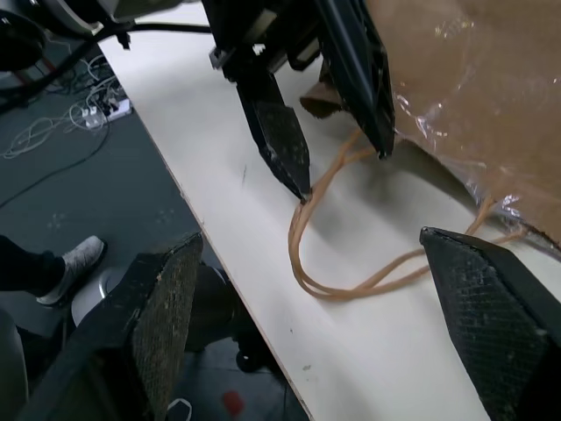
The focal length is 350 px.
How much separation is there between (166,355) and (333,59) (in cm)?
11.0

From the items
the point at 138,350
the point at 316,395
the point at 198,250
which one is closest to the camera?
the point at 138,350

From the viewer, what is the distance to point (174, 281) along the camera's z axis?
0.264 ft

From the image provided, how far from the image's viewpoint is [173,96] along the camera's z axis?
327mm

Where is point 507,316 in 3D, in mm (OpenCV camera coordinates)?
(44, 20, 65)

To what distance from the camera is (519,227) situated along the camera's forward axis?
0.595 feet

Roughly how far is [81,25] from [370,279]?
0.809 ft

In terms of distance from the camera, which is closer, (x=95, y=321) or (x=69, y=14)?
(x=95, y=321)

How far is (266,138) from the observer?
0.549 feet

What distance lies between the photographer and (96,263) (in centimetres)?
139.5

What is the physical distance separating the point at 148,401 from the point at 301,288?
14.2cm

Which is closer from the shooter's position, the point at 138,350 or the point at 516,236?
the point at 138,350

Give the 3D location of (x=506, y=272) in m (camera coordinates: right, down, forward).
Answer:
(0.046, 0.013, 0.068)

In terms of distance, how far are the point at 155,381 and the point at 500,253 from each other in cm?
7.6

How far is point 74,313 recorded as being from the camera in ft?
1.20

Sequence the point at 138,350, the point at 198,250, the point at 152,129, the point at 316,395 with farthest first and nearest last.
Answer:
the point at 152,129 > the point at 316,395 > the point at 198,250 > the point at 138,350

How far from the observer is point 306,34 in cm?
16.3

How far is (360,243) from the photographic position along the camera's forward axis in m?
0.21

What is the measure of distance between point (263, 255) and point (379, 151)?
11.0 centimetres

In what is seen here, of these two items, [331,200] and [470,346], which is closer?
[470,346]

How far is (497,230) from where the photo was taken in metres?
0.19

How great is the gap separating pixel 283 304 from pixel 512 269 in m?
0.14

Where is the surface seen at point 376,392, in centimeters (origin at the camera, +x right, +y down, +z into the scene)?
(4.8, 8.8, 16.6)
